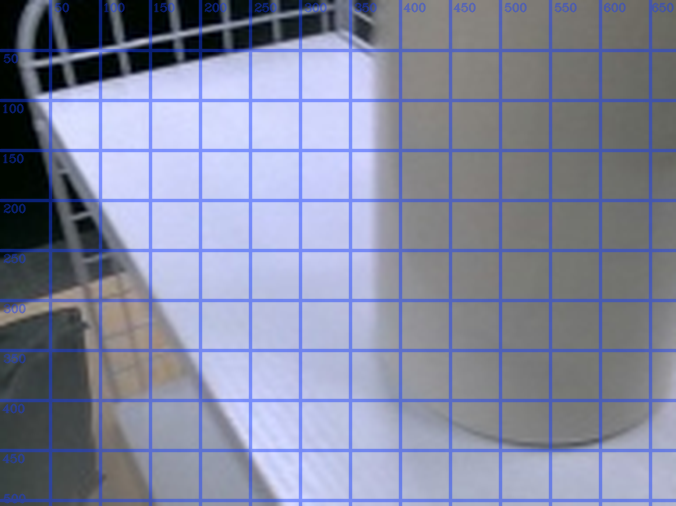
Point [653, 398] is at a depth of 6.9 in.
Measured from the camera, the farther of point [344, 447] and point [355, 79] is point [355, 79].
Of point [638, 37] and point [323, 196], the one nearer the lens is point [638, 37].
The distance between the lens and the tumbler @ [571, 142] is 5.1 in.
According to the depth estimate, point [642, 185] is 5.3 in from the camera.
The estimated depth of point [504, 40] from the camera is 4.9 in.
